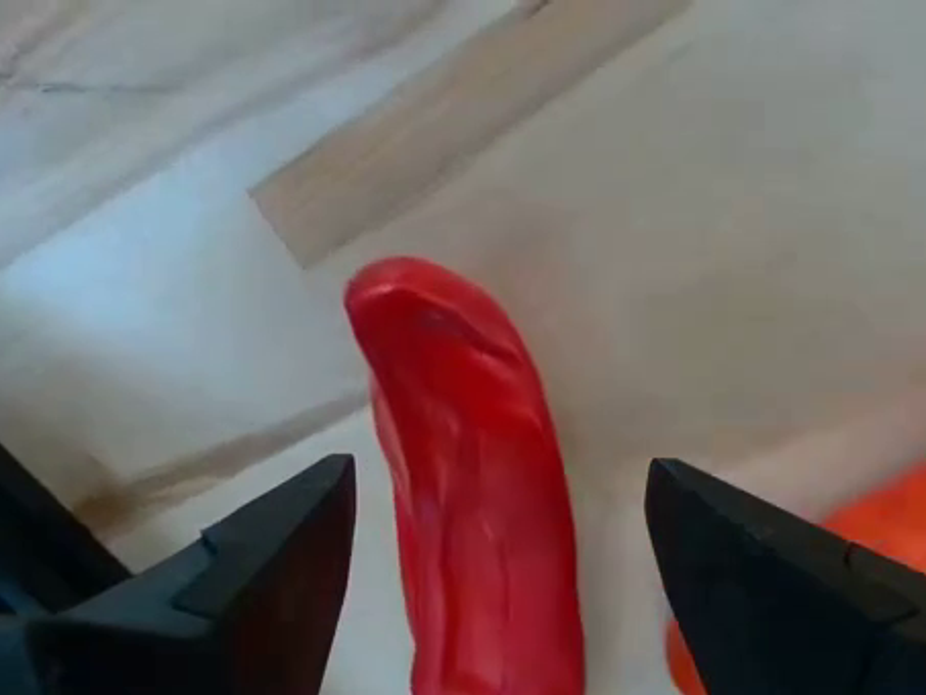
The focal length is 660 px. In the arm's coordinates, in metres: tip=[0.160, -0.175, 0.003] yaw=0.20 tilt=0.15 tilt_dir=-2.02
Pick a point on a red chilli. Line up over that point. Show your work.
Red chilli: at (469, 491)
Spot straight below the gripper: (515, 486)
Gap right in the picture ≈ -0.007 m
Gap up in the picture ≈ -0.001 m
Picture right, in the arm's axes = (cos(yaw), sin(yaw)) = (cos(0.20), sin(0.20)) = (0.980, 0.199)
Picture up, in the arm's axes = (-sin(yaw), cos(yaw)) = (-0.199, 0.980)
Move = gap right × picture right + gap up × picture up = -0.007 × (0.980, 0.199) + (-0.001) × (-0.199, 0.980) = (-0.007, -0.002) m
Target = tip + move = (0.160, -0.175) + (-0.007, -0.002) = (0.153, -0.177) m
Distance to move = √((-0.007)² + (-0.002)²) = 0.007 m
Lined up already (within 0.02 m)? 0.007 < 0.02, so yes
